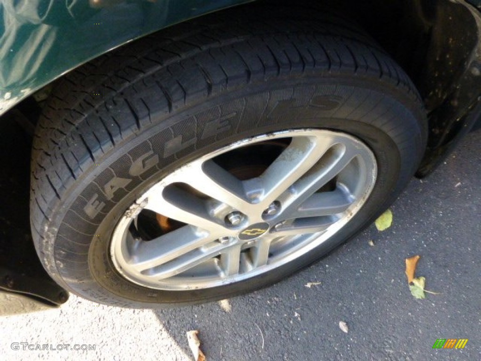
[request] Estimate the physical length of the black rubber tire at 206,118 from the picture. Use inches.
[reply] 22.4
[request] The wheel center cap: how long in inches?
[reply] 2.2
